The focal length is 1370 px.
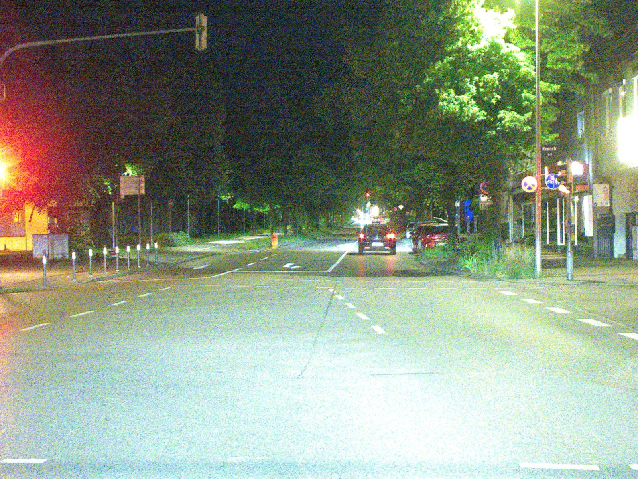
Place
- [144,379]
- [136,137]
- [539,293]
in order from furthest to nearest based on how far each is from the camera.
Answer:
[136,137], [539,293], [144,379]

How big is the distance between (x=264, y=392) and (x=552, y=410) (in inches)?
99.9

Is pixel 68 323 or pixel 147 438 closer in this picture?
pixel 147 438

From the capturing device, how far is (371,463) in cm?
863

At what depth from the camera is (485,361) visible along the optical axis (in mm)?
15181

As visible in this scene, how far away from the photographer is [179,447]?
9.20 meters

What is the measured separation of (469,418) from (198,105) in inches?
2293

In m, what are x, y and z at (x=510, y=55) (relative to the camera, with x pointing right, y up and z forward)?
(5.38, 5.14, 38.41)

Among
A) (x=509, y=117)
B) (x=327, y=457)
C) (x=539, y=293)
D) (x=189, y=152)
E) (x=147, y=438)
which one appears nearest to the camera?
(x=327, y=457)

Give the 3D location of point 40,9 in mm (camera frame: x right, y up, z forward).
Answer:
(-12155, 9955, 59695)

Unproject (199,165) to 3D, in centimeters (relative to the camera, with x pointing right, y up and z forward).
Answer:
(-605, 374, 6938)

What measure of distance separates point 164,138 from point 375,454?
197 ft

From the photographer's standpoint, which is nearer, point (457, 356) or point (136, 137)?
point (457, 356)

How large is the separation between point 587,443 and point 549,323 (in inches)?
467

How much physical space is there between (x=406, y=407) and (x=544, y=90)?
2923 cm

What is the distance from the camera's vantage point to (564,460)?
879 cm

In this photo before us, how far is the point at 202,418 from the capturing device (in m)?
10.5

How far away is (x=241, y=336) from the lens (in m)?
18.3

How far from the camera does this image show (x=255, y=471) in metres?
8.27

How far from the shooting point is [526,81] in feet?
130

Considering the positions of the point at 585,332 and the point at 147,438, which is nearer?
the point at 147,438

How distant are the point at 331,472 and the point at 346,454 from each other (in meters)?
0.61

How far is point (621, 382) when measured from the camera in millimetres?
13231
